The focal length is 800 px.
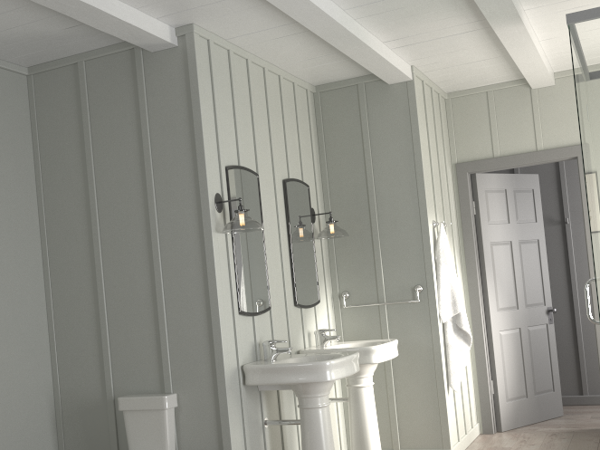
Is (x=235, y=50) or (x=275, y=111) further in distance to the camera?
(x=275, y=111)

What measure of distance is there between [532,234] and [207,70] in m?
3.62

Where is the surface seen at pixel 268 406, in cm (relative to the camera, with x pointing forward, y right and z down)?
(469, -19, 108)

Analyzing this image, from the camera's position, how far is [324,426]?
4.42 metres

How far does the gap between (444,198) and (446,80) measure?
0.91 m

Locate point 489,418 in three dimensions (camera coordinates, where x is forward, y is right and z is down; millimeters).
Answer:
(6413, 1514, 1554)

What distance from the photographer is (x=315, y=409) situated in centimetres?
442

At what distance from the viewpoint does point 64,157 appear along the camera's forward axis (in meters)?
4.72

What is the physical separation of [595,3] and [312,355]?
104 inches

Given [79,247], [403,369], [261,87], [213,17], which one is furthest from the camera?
[403,369]

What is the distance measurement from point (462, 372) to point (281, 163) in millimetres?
2235

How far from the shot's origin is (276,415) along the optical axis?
15.7 feet

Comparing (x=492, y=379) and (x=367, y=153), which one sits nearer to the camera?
(x=367, y=153)

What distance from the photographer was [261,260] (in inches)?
190

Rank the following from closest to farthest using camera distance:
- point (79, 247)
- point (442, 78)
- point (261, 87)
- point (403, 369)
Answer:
point (79, 247) → point (261, 87) → point (403, 369) → point (442, 78)

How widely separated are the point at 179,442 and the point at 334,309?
1.89 meters

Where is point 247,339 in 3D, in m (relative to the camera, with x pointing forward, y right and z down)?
(4.55, -0.30, 0.65)

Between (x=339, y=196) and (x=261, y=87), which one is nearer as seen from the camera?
(x=261, y=87)

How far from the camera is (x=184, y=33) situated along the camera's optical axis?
441cm

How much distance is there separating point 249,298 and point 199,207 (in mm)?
627

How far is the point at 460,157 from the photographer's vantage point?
6618 millimetres

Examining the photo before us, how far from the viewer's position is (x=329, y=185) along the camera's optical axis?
5.95m

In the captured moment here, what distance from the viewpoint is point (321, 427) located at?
174 inches
